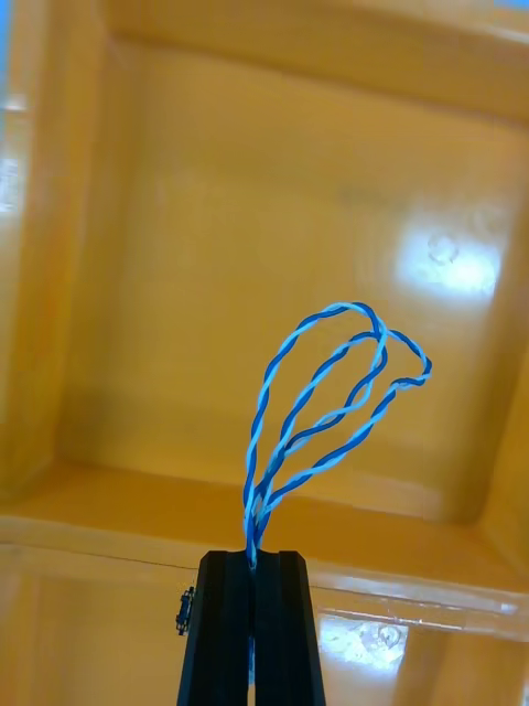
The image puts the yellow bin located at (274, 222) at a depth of 11 inches.
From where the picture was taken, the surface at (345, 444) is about 12 inches away.
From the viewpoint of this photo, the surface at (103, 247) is 11 inches away.
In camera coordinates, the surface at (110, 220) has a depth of 11 inches.
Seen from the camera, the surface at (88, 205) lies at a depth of 11 inches.
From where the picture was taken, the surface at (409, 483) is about 12 inches away.
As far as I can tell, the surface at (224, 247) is 11 inches from the camera.
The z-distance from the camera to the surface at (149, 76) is 10 inches.
